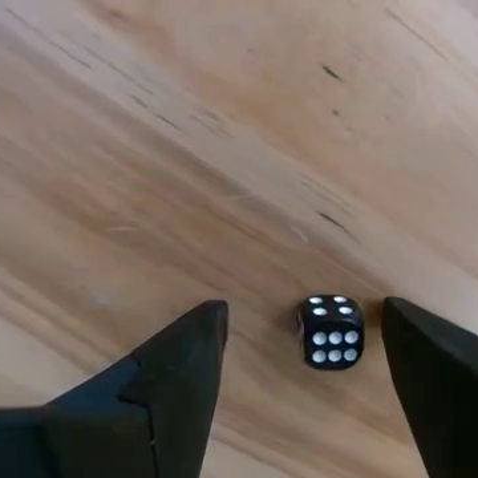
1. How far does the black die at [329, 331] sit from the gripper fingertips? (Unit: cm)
0.8
